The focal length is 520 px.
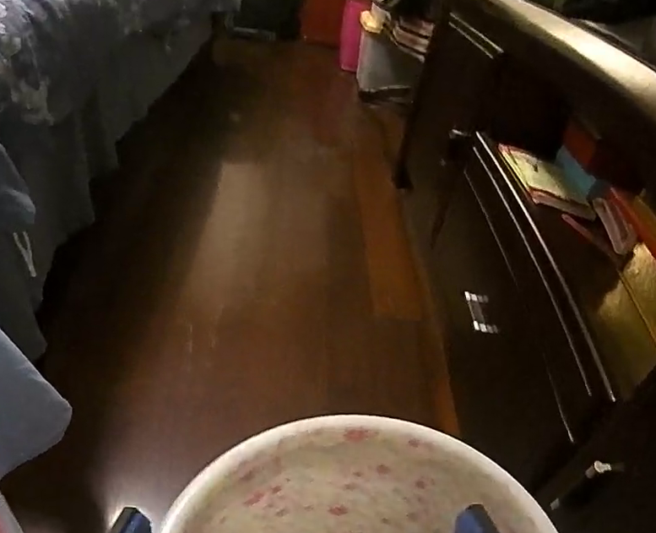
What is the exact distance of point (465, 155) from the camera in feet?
2.995

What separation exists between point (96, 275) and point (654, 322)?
37.00 inches

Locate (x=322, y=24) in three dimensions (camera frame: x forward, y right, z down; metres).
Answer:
(2.500, -0.014, -1.278)

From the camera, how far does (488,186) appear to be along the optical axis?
0.797 metres

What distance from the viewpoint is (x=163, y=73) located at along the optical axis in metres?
1.232

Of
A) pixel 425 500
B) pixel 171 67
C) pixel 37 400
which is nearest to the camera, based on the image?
pixel 425 500

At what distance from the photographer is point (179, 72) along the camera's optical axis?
1424 mm

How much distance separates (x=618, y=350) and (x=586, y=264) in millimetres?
157

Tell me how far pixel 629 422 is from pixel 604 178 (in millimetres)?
461

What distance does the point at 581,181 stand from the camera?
30.82 inches

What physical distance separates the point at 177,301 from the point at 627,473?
796 millimetres

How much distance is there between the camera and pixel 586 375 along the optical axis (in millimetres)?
472

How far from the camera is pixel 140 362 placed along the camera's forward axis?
0.811 m

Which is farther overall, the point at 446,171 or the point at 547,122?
the point at 446,171

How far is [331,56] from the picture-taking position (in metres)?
2.511

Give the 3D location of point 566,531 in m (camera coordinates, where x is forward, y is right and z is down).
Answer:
(0.433, 0.248, 0.253)

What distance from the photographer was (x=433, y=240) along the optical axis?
105.5 cm

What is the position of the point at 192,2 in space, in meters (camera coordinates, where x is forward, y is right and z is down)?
(1.150, -0.319, -0.677)

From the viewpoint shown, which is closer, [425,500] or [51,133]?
[425,500]

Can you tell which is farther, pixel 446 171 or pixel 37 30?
pixel 446 171

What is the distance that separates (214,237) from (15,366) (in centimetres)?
72.3

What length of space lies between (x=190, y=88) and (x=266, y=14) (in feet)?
2.985

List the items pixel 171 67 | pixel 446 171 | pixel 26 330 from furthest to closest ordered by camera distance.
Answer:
pixel 171 67 → pixel 446 171 → pixel 26 330
